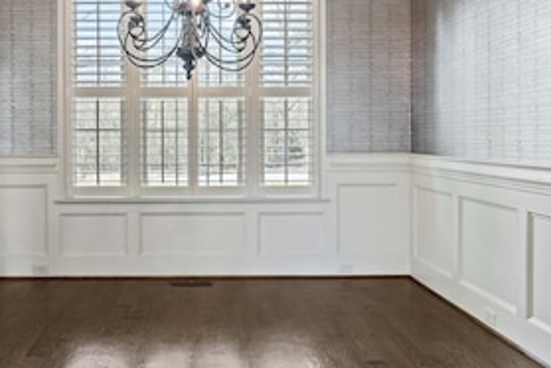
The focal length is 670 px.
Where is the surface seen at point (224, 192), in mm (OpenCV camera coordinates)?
(-470, 73, 5998)

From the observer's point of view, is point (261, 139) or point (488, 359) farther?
point (261, 139)

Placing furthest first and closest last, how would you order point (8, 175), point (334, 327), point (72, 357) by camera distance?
point (8, 175) > point (334, 327) > point (72, 357)

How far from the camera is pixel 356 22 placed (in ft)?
19.8

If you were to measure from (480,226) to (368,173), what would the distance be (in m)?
1.47

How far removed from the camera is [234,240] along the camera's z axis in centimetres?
603

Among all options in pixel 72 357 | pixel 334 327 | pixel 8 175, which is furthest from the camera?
pixel 8 175

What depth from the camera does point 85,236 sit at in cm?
584

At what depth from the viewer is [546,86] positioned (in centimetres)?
401

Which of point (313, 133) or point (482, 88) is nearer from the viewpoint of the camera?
point (482, 88)

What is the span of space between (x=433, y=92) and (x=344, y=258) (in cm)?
164

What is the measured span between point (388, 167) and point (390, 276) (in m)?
0.96

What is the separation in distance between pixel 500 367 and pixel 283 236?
2469mm

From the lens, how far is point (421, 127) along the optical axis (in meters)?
5.99

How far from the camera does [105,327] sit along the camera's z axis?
4420 mm

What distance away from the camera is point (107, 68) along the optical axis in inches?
227

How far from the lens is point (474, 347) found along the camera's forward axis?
4299mm

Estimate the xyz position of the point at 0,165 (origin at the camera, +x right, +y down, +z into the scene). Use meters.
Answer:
(-2.41, -0.16, 5.67)

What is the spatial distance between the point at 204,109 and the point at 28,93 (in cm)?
156

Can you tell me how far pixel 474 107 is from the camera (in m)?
4.97

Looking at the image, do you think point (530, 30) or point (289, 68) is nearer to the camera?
point (530, 30)

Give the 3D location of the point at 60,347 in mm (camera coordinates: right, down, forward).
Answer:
(-1300, 978, 3987)

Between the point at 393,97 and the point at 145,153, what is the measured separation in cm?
228
